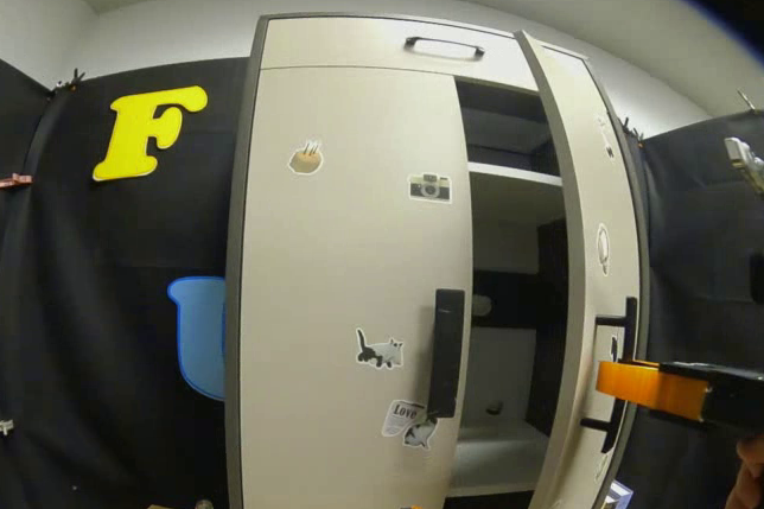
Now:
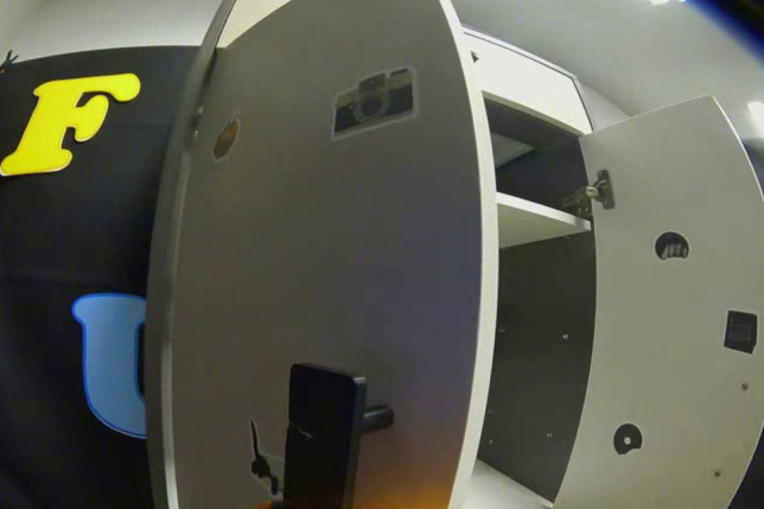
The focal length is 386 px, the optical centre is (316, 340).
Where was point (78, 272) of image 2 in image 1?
[172, 259]
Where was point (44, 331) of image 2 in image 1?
[142, 311]
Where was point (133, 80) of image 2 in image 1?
[200, 92]
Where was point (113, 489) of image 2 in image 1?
[196, 450]
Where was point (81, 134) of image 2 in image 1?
[162, 142]
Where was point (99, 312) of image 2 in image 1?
[191, 293]
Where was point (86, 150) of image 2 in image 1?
[168, 155]
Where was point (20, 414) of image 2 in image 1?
[116, 382]
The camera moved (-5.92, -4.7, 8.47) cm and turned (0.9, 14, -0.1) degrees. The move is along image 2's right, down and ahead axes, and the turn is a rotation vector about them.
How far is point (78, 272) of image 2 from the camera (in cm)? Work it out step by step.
In image 1: (172, 259)
Lens distortion: too large to triangulate
Depth by eye ~ 62.0 cm
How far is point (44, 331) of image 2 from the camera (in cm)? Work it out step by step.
In image 1: (142, 311)
Lens distortion: too large to triangulate
Depth by eye ~ 61.0 cm
